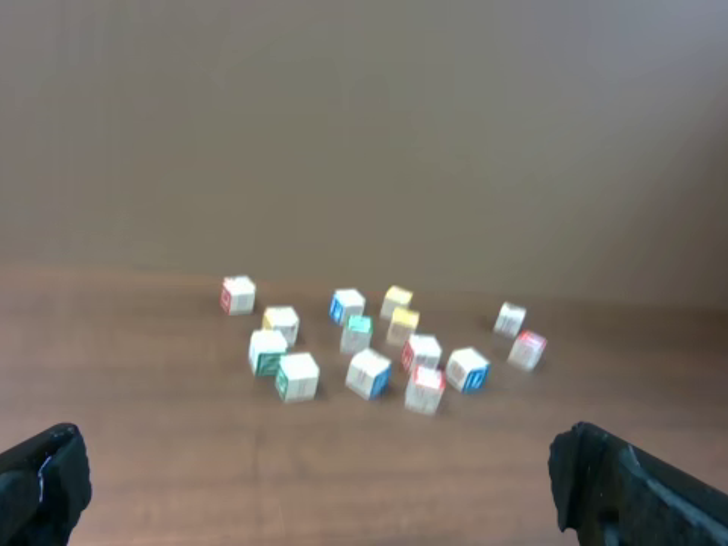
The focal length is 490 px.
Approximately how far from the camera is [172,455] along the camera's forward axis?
36.4cm

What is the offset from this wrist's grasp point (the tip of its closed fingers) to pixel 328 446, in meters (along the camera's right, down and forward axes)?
(-0.023, 0.112, 0.317)

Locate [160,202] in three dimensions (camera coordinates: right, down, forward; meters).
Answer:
(-0.245, -0.085, 0.574)

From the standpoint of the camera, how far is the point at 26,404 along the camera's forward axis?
373mm

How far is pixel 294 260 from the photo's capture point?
2.162 feet

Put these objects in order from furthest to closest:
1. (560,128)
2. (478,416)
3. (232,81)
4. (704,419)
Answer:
(560,128) > (704,419) > (232,81) > (478,416)

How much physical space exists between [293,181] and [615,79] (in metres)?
0.444

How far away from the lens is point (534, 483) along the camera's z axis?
0.432 meters

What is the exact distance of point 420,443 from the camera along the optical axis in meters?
0.443

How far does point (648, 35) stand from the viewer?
0.650 m

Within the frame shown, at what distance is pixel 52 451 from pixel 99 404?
1.188ft

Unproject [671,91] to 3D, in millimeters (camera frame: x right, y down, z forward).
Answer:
(420, -249, 701)

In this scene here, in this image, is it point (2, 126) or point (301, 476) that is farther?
point (2, 126)

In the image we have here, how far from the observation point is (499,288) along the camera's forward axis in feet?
2.561

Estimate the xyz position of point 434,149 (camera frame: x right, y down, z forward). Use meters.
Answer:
(0.090, -0.159, 0.642)

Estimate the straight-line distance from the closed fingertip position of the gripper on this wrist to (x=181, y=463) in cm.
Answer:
31.5

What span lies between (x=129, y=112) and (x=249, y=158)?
5.48 inches

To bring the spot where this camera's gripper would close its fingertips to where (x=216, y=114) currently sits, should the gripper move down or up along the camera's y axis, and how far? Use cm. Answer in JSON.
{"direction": "up", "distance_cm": 21.3}

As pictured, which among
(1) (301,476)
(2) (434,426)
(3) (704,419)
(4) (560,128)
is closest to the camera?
(1) (301,476)

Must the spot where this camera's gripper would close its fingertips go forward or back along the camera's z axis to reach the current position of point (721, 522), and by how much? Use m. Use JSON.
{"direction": "back", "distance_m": 0.032}

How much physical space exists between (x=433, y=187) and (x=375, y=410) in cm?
32.4

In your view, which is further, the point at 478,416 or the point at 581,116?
the point at 581,116

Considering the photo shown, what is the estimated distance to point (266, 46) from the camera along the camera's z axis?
1.733 feet

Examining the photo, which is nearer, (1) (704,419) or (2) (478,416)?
(2) (478,416)

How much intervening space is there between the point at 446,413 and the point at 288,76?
40.0cm

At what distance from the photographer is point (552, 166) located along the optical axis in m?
0.703

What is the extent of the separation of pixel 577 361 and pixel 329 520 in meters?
0.422
